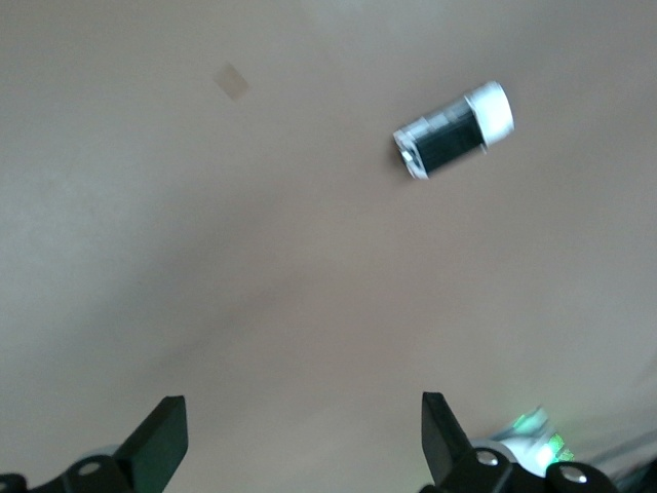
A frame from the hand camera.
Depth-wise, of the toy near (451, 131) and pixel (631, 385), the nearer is the toy near (451, 131).
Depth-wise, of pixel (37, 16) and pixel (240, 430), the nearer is pixel (37, 16).
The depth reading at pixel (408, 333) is 547 mm.
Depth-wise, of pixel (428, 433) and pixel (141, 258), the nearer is pixel (428, 433).
